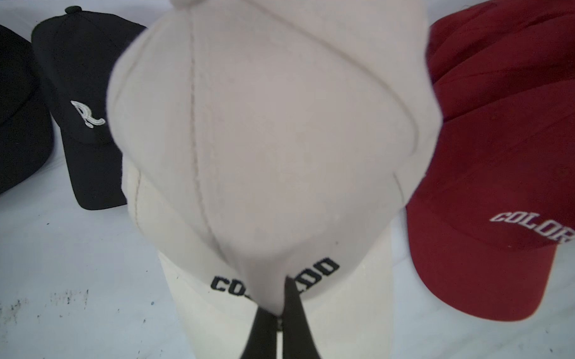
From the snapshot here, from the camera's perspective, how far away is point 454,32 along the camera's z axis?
238mm

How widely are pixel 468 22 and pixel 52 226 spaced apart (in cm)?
56.8

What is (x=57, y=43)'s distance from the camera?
0.695 feet

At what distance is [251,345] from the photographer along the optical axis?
0.062m

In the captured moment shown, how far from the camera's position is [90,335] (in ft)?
0.864

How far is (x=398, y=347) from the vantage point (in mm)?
261

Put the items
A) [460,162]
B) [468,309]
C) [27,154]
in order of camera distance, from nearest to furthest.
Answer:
[460,162] → [468,309] → [27,154]

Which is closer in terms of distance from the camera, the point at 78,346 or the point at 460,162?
the point at 460,162

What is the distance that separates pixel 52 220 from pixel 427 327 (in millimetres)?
503

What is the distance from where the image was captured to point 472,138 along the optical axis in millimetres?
199

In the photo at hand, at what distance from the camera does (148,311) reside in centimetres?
26.6

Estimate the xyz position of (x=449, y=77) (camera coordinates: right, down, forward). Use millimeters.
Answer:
(165, -97, 220)

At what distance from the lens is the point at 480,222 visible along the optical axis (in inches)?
8.78

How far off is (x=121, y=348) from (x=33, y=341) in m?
0.118

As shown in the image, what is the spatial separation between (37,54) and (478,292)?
0.555 meters

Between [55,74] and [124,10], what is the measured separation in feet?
0.565

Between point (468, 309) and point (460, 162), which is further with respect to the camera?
point (468, 309)

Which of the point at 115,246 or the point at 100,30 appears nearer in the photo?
the point at 100,30

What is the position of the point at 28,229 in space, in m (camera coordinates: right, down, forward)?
(-0.358, 0.065, 0.278)

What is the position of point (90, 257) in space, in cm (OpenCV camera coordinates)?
(-26.3, 9.7, 27.4)

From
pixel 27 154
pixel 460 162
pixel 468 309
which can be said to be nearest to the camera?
pixel 460 162

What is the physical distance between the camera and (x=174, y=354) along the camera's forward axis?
261mm

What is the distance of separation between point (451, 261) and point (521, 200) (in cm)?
9.1
